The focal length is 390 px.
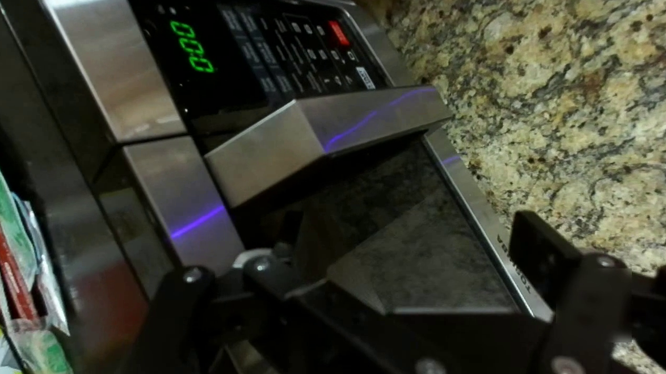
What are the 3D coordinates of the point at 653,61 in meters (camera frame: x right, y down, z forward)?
(0.218, -0.086, 0.261)

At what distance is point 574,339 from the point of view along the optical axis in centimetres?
7.6

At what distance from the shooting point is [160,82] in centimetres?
14.0

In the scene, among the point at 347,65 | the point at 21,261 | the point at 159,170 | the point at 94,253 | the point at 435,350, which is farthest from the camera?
the point at 347,65

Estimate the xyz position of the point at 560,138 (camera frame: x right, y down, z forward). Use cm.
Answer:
(18.0, -3.9, 30.3)

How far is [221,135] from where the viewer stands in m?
0.158

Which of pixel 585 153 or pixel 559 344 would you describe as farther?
pixel 585 153

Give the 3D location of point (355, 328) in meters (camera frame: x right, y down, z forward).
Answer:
(0.005, 0.030, 0.082)

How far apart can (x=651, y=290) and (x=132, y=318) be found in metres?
0.174

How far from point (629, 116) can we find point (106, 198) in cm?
32.9

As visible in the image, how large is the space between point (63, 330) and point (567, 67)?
0.365m

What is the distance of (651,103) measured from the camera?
0.267 m

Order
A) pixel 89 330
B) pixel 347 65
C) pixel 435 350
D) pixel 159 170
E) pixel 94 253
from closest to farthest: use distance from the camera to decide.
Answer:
pixel 435 350, pixel 159 170, pixel 94 253, pixel 89 330, pixel 347 65

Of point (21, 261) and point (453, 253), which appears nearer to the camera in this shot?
point (21, 261)

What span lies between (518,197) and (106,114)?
0.313 m

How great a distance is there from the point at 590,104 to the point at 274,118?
0.260 m

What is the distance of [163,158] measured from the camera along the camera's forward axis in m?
0.132

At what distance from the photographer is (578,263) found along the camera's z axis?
0.117 meters

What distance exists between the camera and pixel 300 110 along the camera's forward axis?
142mm

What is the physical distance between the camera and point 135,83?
13.3 cm

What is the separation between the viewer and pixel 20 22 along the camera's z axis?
136 millimetres

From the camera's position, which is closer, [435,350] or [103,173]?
[435,350]

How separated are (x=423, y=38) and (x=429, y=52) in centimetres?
1.4
